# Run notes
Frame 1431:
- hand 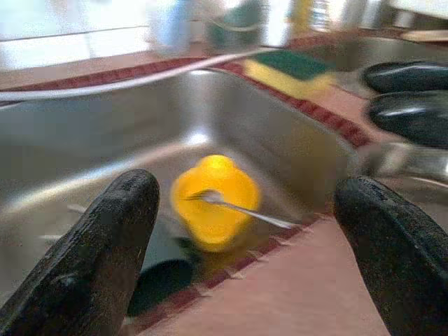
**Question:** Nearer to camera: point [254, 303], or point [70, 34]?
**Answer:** point [254, 303]

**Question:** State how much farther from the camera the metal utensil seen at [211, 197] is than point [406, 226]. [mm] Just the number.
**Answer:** 288

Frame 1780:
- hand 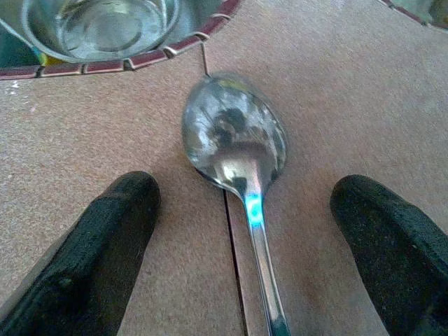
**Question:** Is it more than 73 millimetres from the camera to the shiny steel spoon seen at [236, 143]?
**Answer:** Yep

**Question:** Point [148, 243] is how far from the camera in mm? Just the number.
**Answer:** 97

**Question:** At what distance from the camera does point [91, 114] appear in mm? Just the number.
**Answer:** 120

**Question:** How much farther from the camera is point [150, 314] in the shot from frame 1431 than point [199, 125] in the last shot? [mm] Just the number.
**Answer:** 34

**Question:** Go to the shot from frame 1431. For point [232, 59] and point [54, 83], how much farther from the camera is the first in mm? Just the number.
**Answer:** 79

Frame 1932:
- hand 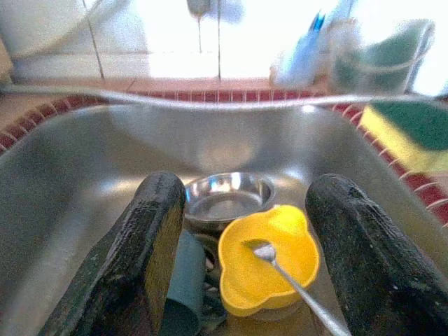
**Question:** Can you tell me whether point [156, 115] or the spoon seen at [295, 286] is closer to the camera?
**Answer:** spoon seen at [295, 286]

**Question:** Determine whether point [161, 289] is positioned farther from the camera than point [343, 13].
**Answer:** Nope

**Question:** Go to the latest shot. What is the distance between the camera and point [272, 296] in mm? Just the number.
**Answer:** 256

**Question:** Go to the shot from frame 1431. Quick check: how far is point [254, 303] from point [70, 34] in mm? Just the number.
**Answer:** 423

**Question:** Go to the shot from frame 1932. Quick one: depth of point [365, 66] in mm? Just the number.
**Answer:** 339

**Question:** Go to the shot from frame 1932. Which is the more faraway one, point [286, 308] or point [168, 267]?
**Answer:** point [286, 308]

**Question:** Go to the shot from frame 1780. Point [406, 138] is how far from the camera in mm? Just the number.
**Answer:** 119

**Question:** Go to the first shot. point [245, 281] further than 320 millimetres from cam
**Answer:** Nope

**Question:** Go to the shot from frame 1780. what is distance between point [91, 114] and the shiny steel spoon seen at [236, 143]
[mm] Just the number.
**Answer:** 65

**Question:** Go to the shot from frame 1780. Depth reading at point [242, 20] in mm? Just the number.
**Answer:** 150

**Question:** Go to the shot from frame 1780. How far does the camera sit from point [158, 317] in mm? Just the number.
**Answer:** 86

